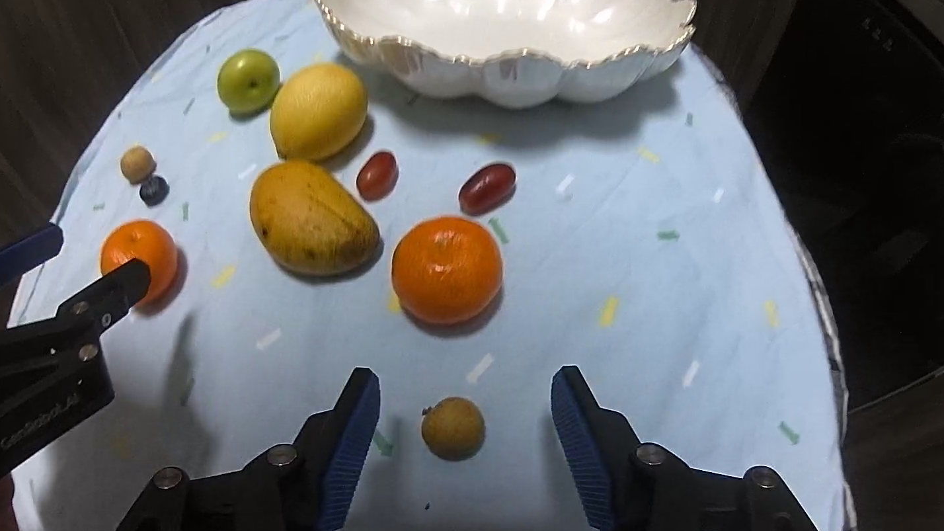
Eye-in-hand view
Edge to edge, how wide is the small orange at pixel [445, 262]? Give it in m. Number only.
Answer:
0.044
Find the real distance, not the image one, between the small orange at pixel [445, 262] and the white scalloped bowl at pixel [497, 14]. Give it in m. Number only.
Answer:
0.281
